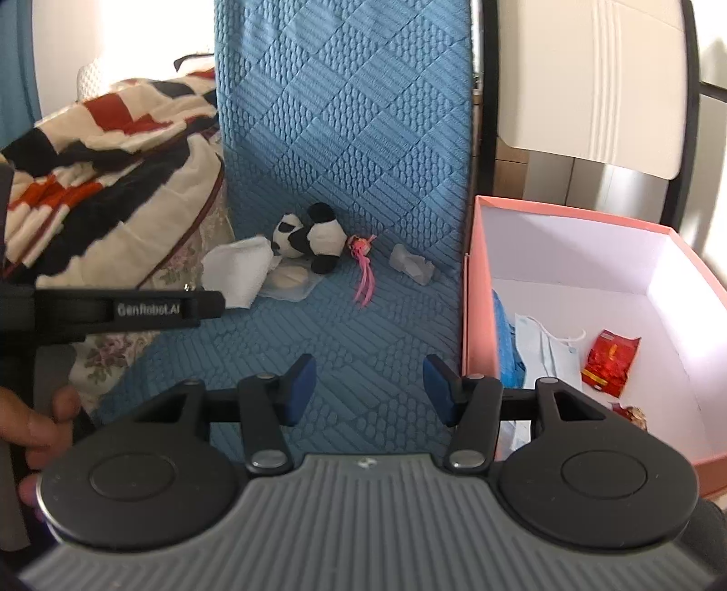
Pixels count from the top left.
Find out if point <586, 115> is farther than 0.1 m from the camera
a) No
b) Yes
b
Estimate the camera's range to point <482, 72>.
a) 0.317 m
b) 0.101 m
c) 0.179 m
a
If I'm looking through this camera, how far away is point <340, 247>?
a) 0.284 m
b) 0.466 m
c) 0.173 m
b
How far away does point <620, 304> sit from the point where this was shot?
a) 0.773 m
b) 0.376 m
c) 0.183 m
b
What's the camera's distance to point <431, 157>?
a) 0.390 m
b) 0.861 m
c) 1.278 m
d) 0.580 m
a
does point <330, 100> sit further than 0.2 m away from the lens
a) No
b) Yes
b
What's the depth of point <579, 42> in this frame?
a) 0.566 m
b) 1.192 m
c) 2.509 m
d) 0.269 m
d
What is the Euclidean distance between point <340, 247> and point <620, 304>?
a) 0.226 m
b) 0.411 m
b
